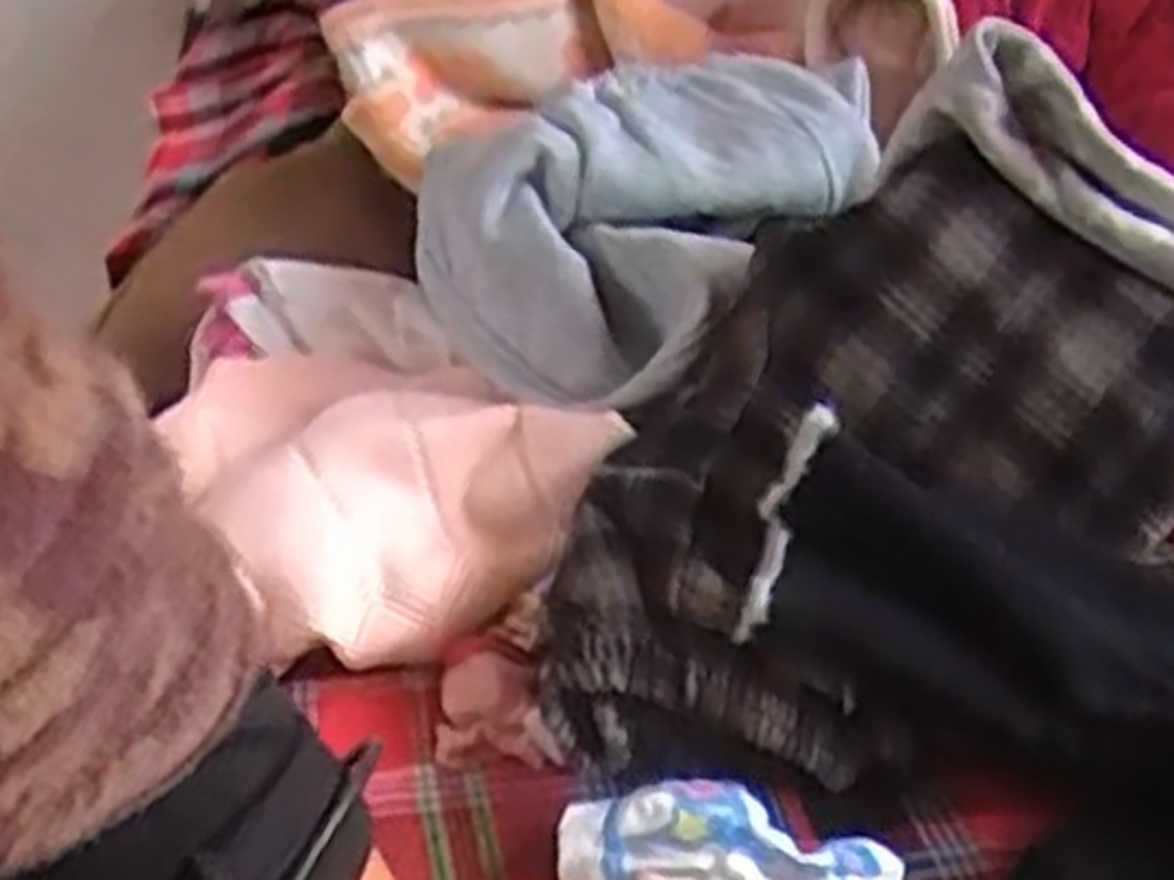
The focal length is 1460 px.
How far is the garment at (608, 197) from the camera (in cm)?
87.5
